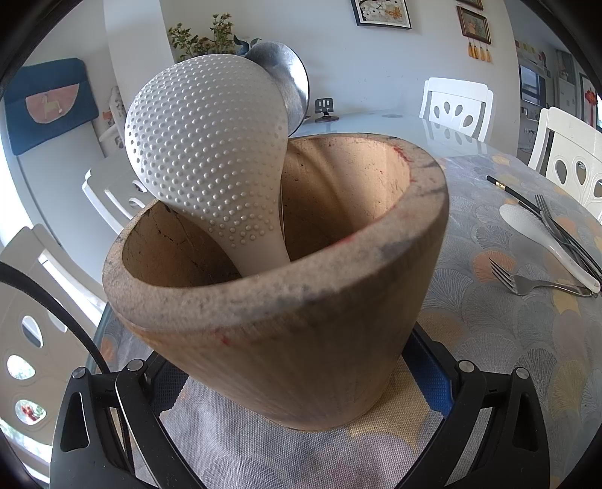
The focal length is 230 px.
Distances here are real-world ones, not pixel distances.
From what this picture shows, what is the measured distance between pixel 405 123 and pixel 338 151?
0.738m

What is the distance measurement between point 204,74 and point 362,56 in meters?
1.054

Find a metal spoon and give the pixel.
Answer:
(290, 80)

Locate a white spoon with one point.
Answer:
(542, 240)

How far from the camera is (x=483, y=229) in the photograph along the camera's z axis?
0.642 feet

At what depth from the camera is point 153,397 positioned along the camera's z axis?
0.058 meters

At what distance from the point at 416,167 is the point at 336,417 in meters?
0.102

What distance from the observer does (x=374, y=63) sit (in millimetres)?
731

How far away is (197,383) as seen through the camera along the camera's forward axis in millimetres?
135

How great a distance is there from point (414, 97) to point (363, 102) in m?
0.282

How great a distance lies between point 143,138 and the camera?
0.209ft

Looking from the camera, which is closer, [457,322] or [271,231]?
[271,231]

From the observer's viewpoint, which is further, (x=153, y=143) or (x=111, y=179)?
(x=111, y=179)

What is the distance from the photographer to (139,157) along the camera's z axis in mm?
66

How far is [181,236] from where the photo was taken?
87 mm

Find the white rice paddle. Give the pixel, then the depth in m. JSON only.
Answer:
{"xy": [204, 150], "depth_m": 0.070}

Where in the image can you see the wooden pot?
(301,319)

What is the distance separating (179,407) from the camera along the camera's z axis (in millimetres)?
121

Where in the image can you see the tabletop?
[508,338]

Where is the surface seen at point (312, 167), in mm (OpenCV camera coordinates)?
(5, -37, 97)

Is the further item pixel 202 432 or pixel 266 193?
pixel 202 432

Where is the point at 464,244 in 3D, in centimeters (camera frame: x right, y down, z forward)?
(16.1, -0.7, 18.7)
